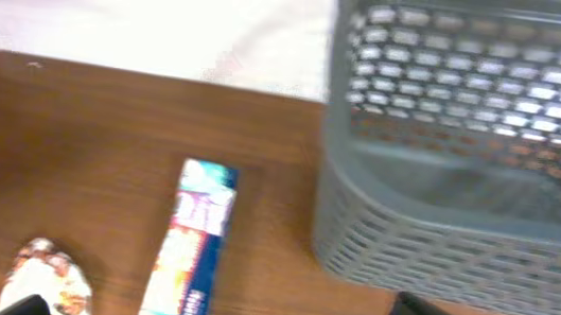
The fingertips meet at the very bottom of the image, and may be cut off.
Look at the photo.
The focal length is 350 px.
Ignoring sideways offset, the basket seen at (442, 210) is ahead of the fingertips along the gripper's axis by 0.11 m.
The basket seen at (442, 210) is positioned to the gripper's right.
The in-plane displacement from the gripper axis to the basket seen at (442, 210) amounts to 0.13 m right and 0.03 m down.
